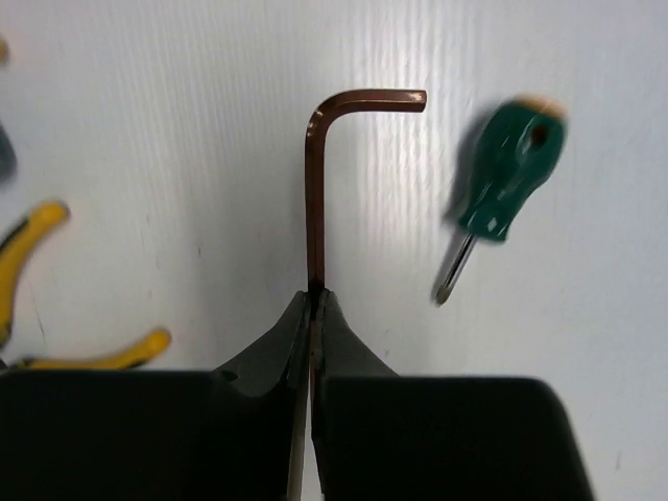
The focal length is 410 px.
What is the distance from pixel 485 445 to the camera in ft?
0.101

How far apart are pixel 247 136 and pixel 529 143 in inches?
4.78

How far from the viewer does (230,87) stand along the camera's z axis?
185 millimetres

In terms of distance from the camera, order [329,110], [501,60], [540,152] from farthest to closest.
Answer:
[501,60] > [540,152] > [329,110]

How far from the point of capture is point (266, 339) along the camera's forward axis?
9.9 centimetres

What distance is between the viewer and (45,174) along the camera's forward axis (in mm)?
196

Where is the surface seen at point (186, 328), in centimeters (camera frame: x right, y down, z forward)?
(-7.7, 3.7, 21.2)

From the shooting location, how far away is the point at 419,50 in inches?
7.09

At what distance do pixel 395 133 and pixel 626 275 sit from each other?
13.6 cm

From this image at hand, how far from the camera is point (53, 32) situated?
18.1 centimetres

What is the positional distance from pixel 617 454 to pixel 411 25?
0.249 metres

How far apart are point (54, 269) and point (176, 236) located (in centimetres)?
6.7

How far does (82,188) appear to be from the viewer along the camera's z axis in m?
0.197

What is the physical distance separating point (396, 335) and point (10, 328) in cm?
20.2

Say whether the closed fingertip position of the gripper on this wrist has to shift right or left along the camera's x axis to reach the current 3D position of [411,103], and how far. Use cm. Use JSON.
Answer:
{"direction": "right", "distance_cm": 2.8}

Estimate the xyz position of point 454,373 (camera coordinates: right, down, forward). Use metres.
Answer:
(0.064, 0.061, 0.215)

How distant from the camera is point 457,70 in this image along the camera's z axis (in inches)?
7.15

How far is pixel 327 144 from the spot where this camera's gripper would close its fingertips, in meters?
0.080

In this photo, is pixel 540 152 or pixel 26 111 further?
pixel 26 111

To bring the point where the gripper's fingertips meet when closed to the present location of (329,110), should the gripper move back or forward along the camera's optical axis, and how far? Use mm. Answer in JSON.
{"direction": "back", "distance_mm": 34}

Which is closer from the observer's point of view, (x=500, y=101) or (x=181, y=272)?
(x=500, y=101)

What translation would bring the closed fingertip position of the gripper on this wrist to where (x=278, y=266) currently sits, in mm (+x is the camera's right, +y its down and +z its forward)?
(-22, -12, 54)

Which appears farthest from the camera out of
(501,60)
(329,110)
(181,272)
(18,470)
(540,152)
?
(181,272)

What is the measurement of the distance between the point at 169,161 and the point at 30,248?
0.082 meters

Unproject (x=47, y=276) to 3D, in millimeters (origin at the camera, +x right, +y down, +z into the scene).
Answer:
(-147, 10, 207)

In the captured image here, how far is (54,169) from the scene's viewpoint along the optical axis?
0.639ft
